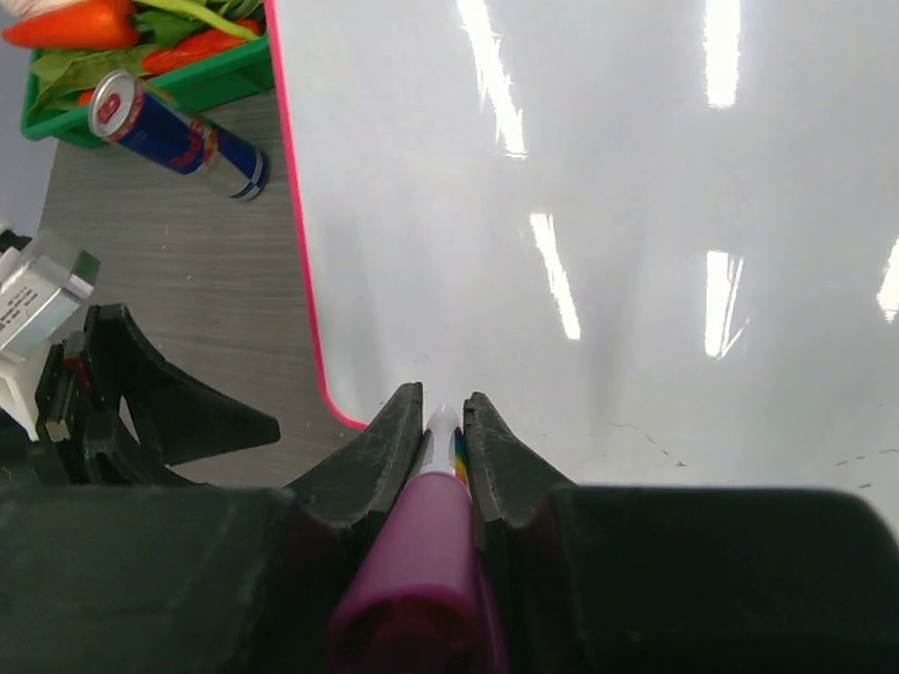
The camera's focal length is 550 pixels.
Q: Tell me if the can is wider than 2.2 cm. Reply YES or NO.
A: YES.
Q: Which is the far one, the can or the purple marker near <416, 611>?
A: The can.
